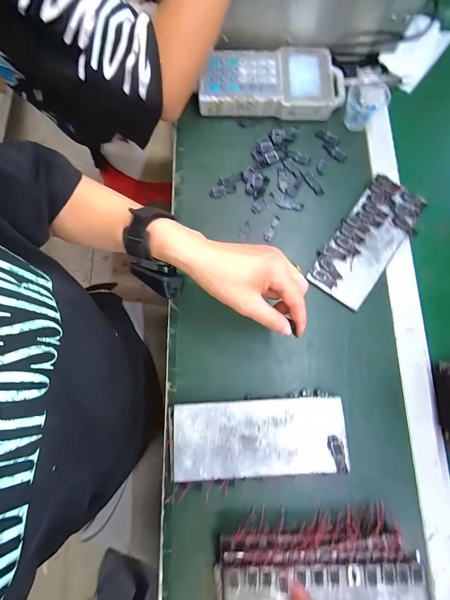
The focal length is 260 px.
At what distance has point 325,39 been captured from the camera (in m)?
0.405

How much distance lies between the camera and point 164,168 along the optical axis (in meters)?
0.622

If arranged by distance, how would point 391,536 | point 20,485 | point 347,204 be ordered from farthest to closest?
point 347,204 > point 391,536 > point 20,485

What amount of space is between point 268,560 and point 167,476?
13.3 cm

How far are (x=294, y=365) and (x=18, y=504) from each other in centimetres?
28.8

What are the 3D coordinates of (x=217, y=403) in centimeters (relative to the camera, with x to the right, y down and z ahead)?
(-0.9, 12.4, 31.2)

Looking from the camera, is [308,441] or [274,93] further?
[274,93]

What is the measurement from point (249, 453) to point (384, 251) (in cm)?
31.6

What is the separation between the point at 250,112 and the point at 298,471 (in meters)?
0.501

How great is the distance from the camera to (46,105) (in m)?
0.526

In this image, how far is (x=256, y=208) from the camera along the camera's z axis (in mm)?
382

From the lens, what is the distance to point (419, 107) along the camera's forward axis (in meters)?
0.494

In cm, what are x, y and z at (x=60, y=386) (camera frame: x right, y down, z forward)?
(-14.2, 7.4, 22.5)

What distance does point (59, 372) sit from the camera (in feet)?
0.732

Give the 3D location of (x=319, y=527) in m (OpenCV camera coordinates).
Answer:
(0.105, 0.250, 0.287)

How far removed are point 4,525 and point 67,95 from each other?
57.2cm

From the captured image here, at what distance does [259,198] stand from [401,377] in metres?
0.309

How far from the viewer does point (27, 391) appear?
194mm

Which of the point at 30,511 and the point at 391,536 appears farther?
the point at 391,536

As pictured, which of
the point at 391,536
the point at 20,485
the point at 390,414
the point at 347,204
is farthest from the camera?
the point at 347,204

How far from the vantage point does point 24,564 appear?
0.186 metres

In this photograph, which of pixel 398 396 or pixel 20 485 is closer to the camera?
pixel 20 485

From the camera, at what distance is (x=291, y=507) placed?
0.300m
